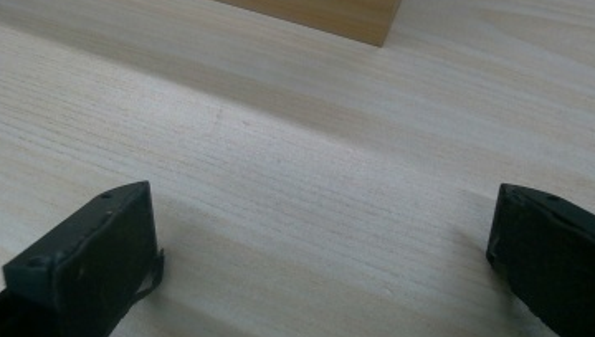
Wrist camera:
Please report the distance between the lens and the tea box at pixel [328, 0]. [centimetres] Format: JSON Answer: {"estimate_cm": 12.9}
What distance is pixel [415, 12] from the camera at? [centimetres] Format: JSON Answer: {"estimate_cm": 14.8}
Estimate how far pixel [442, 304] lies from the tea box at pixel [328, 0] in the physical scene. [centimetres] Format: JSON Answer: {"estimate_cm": 10.5}
